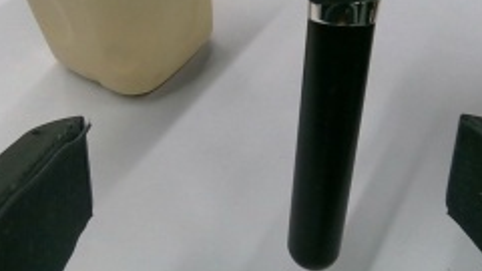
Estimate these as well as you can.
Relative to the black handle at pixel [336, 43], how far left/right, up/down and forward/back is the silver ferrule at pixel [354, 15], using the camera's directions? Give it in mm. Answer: 3 mm right, 6 mm up, 4 mm back
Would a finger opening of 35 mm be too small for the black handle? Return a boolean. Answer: false
